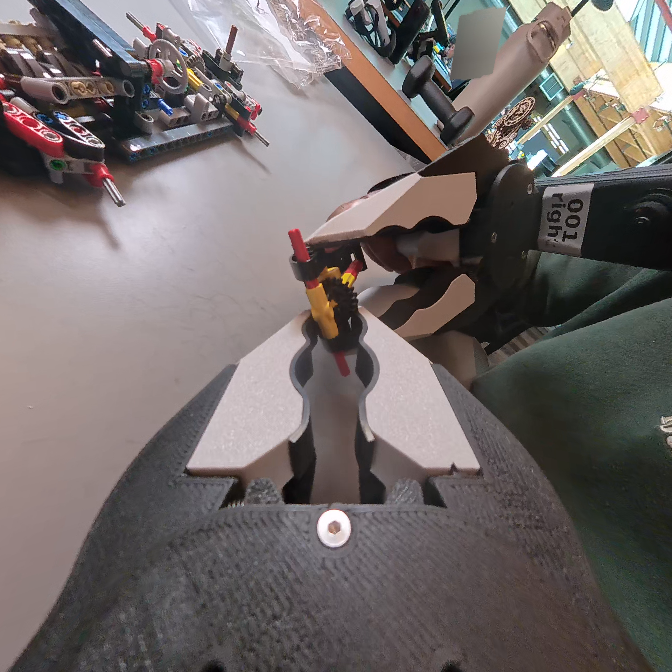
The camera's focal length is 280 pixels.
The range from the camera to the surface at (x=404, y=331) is 0.151 metres.
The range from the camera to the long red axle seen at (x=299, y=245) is 0.110 metres.
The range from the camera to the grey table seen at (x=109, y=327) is 0.131 metres.
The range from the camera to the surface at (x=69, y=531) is 0.096 metres.
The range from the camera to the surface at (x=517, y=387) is 0.260 metres.
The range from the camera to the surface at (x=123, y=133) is 0.176 metres.
